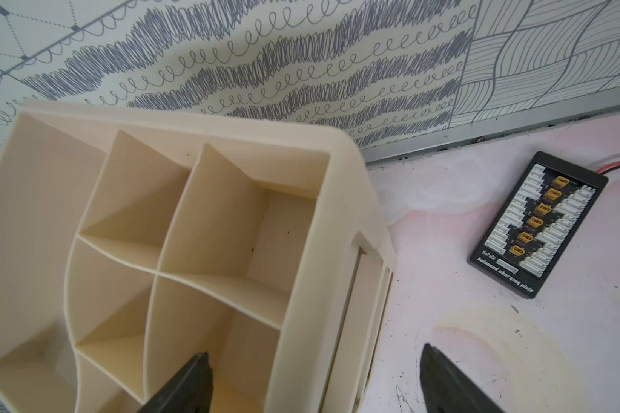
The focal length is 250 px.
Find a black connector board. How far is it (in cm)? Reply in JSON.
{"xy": [537, 220], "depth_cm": 27.2}
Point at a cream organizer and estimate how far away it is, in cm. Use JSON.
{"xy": [173, 236], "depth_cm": 9.4}
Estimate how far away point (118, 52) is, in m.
0.224
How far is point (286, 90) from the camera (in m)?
0.275
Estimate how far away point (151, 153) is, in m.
0.129
